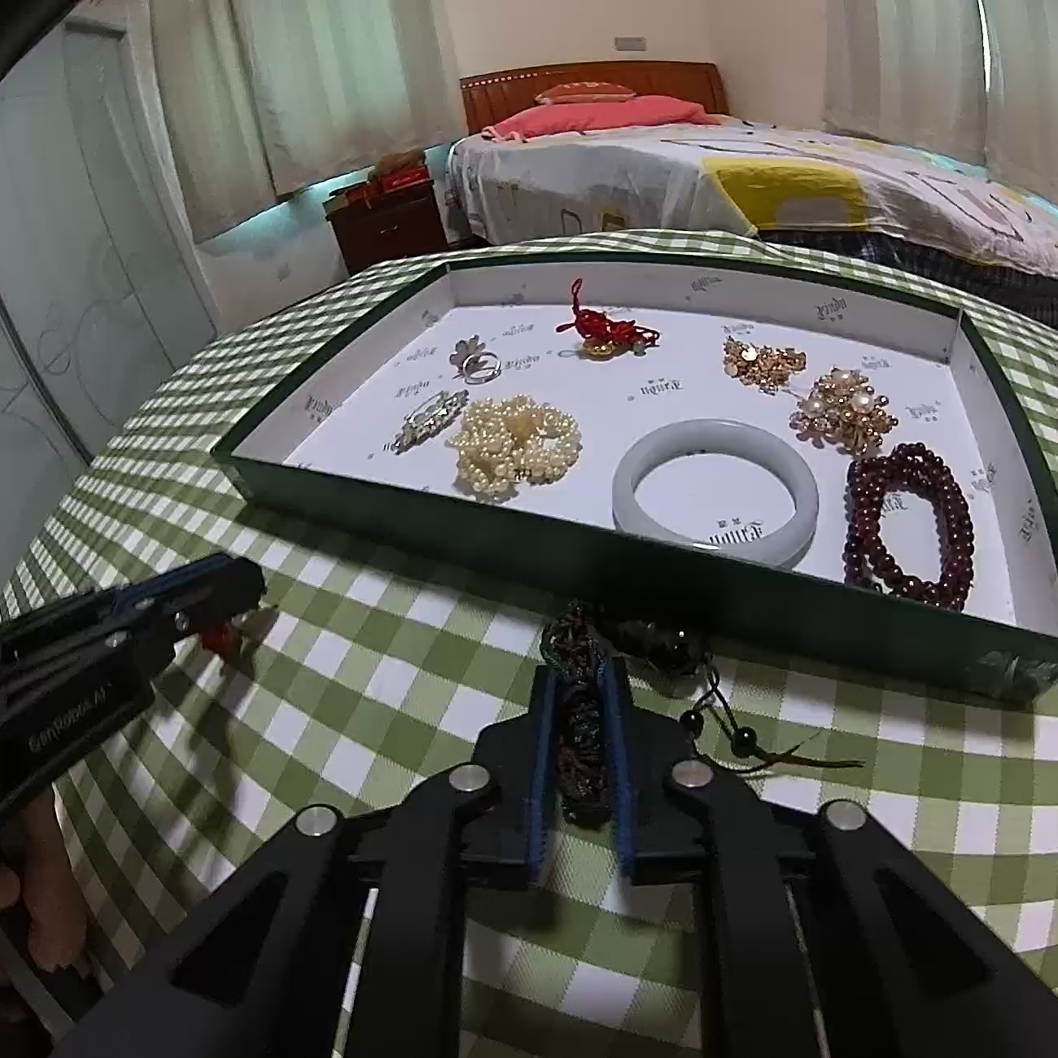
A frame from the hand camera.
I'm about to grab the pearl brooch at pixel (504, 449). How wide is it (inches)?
1.9 in
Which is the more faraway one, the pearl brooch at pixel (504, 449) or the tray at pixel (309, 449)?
the tray
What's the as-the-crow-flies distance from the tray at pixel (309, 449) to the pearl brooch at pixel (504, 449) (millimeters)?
123 mm
